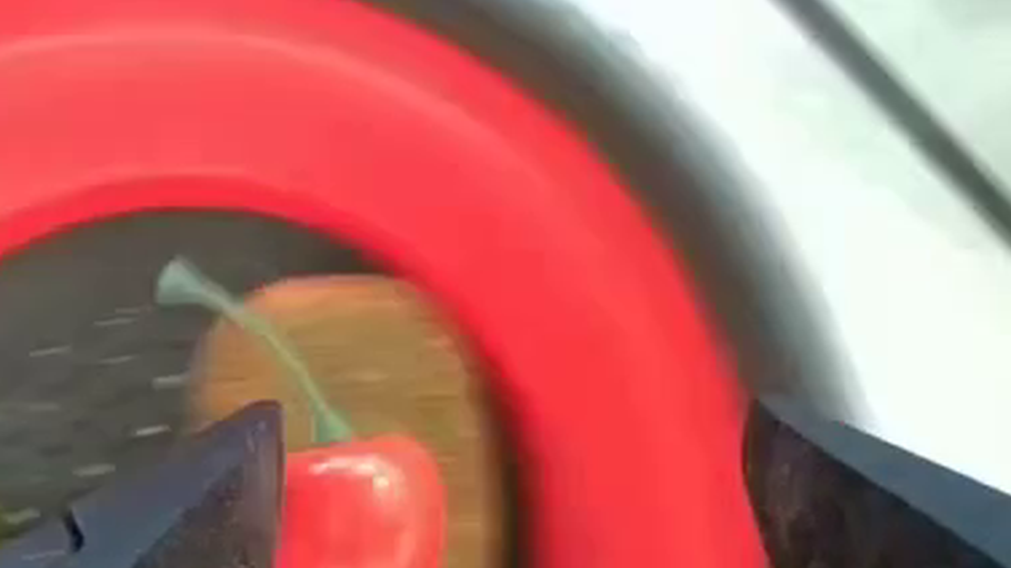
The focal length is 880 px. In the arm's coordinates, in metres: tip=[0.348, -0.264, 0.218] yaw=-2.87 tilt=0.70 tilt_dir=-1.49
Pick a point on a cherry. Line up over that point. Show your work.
Cherry: at (352, 523)
Going straight down, the gripper lands at: (479, 487)
Gap right in the image ≈ -0.022 m
Gap up in the image ≈ -0.006 m
Image right, in the arm's axes = (cos(yaw), sin(yaw)) = (cos(-2.87), sin(-2.87)) = (-0.963, -0.268)
Image up, in the arm's axes = (-sin(yaw), cos(yaw)) = (0.268, -0.963)
Move = gap right × image right + gap up × image up = -0.022 × (-0.963, -0.268) + (-0.006) × (0.268, -0.963) = (0.020, 0.012) m
Goal = tip + move = (0.348, -0.264) + (0.020, 0.012) = (0.368, -0.252) m
Length of the move = √(0.020² + 0.012²) = 0.023 m
Lined up already (within 0.02 m)? 0.023 ≥ 0.02, so no
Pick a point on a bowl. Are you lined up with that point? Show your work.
Bowl: at (644, 488)
Going straight down, the gripper lands at: (479, 487)
Gap right in the image ≈ 0.029 m
Gap up in the image ≈ 0.001 m
Image right, in the arm's axes = (cos(yaw), sin(yaw)) = (cos(-2.87), sin(-2.87)) = (-0.963, -0.268)
Image up, in the arm's axes = (-sin(yaw), cos(yaw)) = (0.268, -0.963)
Move = gap right × image right + gap up × image up = 0.029 × (-0.963, -0.268) + 0.001 × (0.268, -0.963) = (-0.028, -0.009) m
Goal = tip + move = (0.348, -0.264) + (-0.028, -0.009) = (0.320, -0.273) m
Length of the move = √((-0.028)² + (-0.009)²) = 0.029 m
Lined up (within 0.02 m)? 0.029 ≥ 0.02, so no
